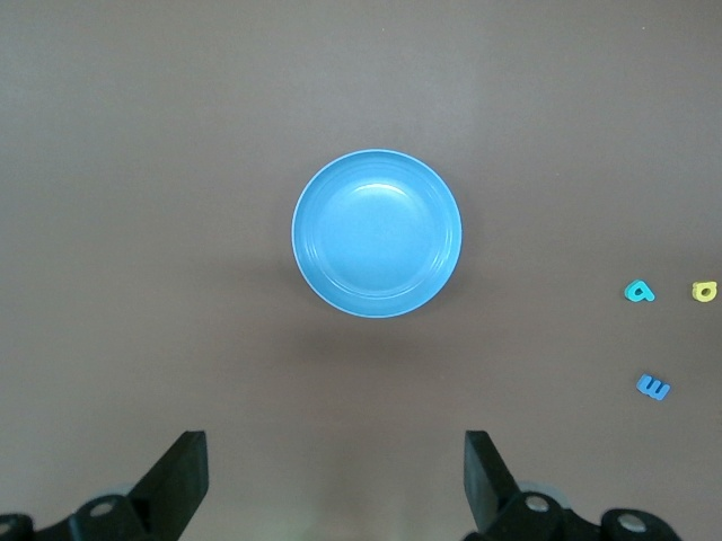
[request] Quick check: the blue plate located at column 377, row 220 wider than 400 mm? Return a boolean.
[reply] false
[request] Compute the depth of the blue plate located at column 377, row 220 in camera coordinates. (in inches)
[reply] 20.5 in
